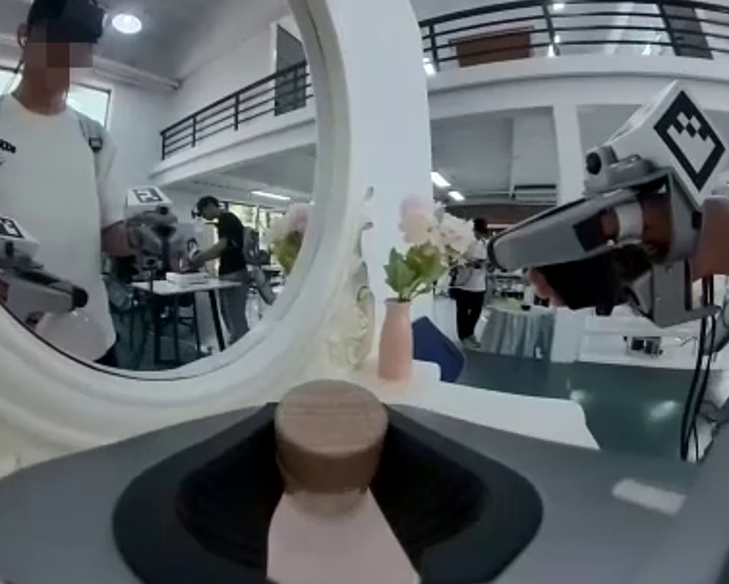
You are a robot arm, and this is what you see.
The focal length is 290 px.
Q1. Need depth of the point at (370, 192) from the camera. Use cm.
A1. 47.8 cm

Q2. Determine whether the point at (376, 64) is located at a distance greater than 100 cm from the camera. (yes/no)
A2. no

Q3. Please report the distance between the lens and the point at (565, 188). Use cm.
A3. 229.1 cm

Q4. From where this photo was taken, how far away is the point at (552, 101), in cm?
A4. 216.8 cm

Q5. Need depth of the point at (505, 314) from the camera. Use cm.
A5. 279.0 cm

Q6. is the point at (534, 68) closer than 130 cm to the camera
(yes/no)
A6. no

